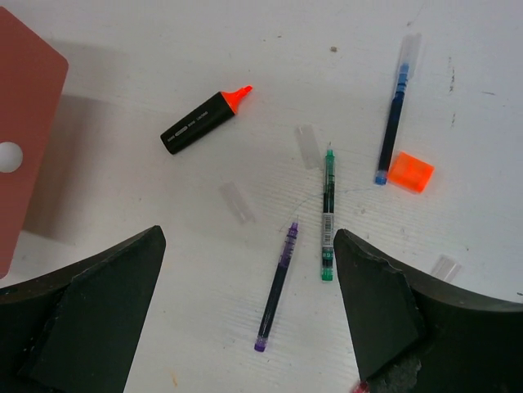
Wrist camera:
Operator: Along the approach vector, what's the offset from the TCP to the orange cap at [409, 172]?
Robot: 11.1cm
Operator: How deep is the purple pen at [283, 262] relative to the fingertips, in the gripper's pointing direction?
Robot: 5.5cm
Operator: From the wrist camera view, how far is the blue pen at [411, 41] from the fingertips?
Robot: 26.6cm
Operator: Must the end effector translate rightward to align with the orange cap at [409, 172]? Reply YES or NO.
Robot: YES
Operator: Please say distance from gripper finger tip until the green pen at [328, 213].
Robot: 14.5cm
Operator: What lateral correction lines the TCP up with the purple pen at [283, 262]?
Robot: right: 2.5cm
